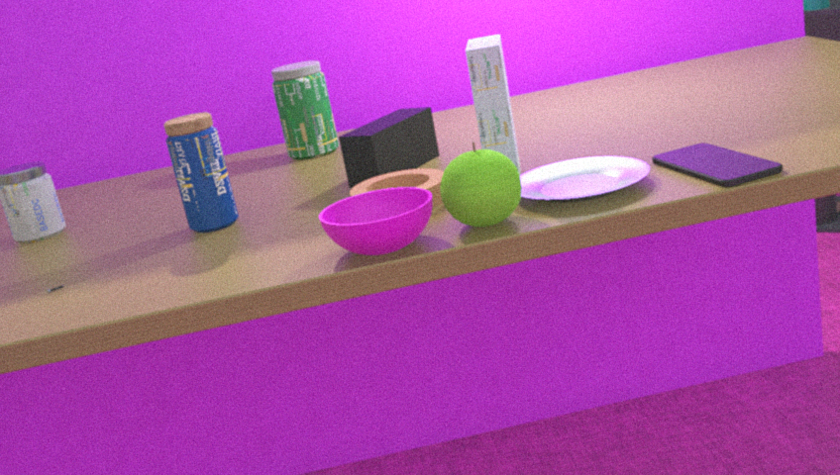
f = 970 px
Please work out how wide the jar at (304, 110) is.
Roughly 77 millimetres
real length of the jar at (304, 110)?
Roughly 143 millimetres
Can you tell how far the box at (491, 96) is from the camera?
Roughly 1090 millimetres
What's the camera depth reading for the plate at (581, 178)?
Roughly 1090 millimetres
